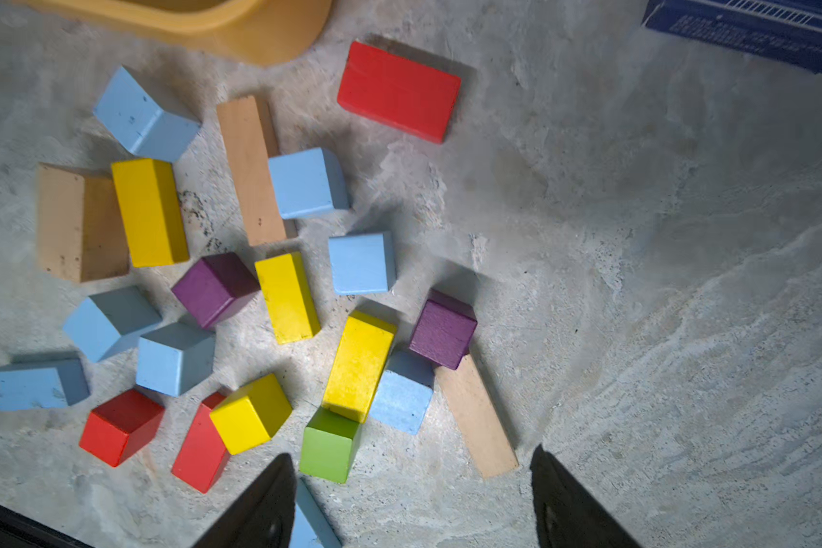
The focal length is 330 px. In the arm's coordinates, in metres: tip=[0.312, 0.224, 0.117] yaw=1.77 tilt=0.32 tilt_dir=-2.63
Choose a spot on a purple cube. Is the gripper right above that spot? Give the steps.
Purple cube: pixel (444, 328)
Spot straight below the gripper: (423, 359)
Gap right in the image ≈ 0.012 m
Gap up in the image ≈ 0.017 m
Image right, in the arm's axes = (cos(yaw), sin(yaw)) = (cos(1.77), sin(1.77)) = (-0.198, 0.980)
Image up, in the arm's axes = (-sin(yaw), cos(yaw)) = (-0.980, -0.198)
Move = gap right * image right + gap up * image up = 0.012 * (-0.198, 0.980) + 0.017 * (-0.980, -0.198) = (-0.019, 0.008) m
Goal = tip + move = (0.312, 0.224) + (-0.019, 0.008) = (0.293, 0.232) m
Distance to move = sqrt((-0.019)^2 + 0.008^2) = 0.021 m
Lined up (within 0.02 m)? 0.021 >= 0.02, so no
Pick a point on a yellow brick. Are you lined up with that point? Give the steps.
Yellow brick: pixel (145, 185)
Spot straight below the gripper: (423, 359)
Gap right in the image ≈ -0.167 m
Gap up in the image ≈ 0.089 m
Image right, in the arm's axes = (cos(yaw), sin(yaw)) = (cos(1.77), sin(1.77)) = (-0.198, 0.980)
Image up, in the arm's axes = (-sin(yaw), cos(yaw)) = (-0.980, -0.198)
Move = gap right * image right + gap up * image up = -0.167 * (-0.198, 0.980) + 0.089 * (-0.980, -0.198) = (-0.054, -0.181) m
Goal = tip + move = (0.312, 0.224) + (-0.054, -0.181) = (0.258, 0.043) m
Distance to move = sqrt((-0.054)^2 + (-0.181)^2) = 0.189 m
Lined up (within 0.02 m)? 0.189 >= 0.02, so no
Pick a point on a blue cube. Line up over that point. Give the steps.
Blue cube: pixel (113, 316)
Spot straight below the gripper: (423, 359)
Gap right in the image ≈ -0.188 m
Gap up in the image ≈ 0.017 m
Image right, in the arm's axes = (cos(yaw), sin(yaw)) = (cos(1.77), sin(1.77)) = (-0.198, 0.980)
Image up, in the arm's axes = (-sin(yaw), cos(yaw)) = (-0.980, -0.198)
Move = gap right * image right + gap up * image up = -0.188 * (-0.198, 0.980) + 0.017 * (-0.980, -0.198) = (0.021, -0.188) m
Goal = tip + move = (0.312, 0.224) + (0.021, -0.188) = (0.333, 0.036) m
Distance to move = sqrt(0.021^2 + (-0.188)^2) = 0.189 m
Lined up to begin with (within 0.02 m)? 0.189 >= 0.02, so no
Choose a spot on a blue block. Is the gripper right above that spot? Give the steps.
Blue block: pixel (142, 113)
Spot straight below the gripper: (423, 359)
Gap right in the image ≈ -0.147 m
Gap up in the image ≈ 0.120 m
Image right, in the arm's axes = (cos(yaw), sin(yaw)) = (cos(1.77), sin(1.77)) = (-0.198, 0.980)
Image up, in the arm's axes = (-sin(yaw), cos(yaw)) = (-0.980, -0.198)
Move = gap right * image right + gap up * image up = -0.147 * (-0.198, 0.980) + 0.120 * (-0.980, -0.198) = (-0.088, -0.168) m
Goal = tip + move = (0.312, 0.224) + (-0.088, -0.168) = (0.224, 0.056) m
Distance to move = sqrt((-0.088)^2 + (-0.168)^2) = 0.190 m
Lined up (within 0.02 m)? 0.190 >= 0.02, so no
